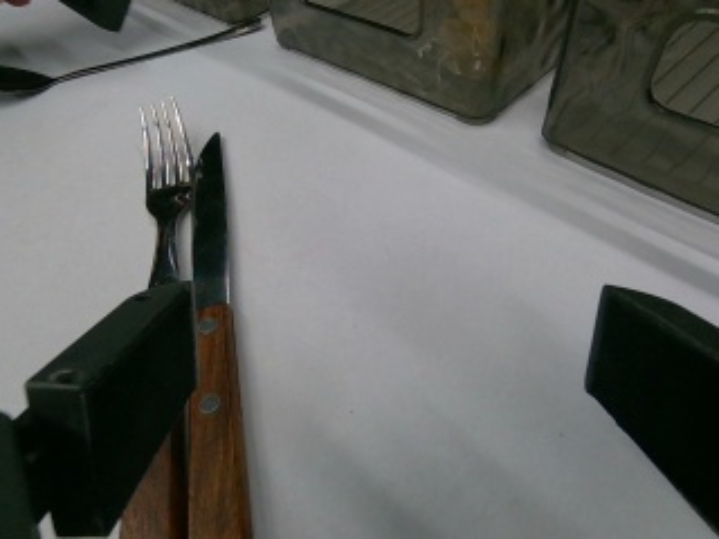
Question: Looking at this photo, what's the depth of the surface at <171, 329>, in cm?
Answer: 8.1 cm or so.

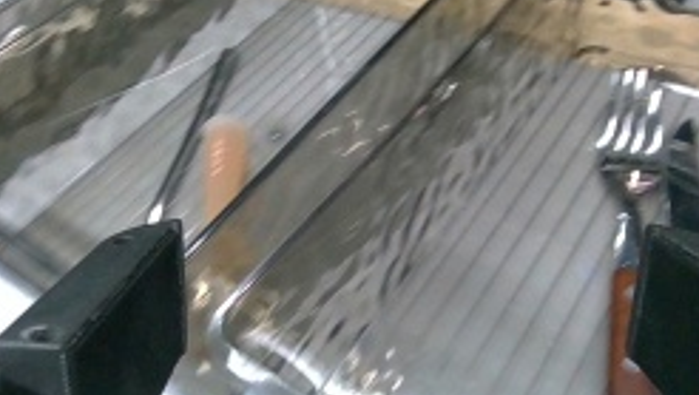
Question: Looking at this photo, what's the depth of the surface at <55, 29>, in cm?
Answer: 28.7 cm or so.

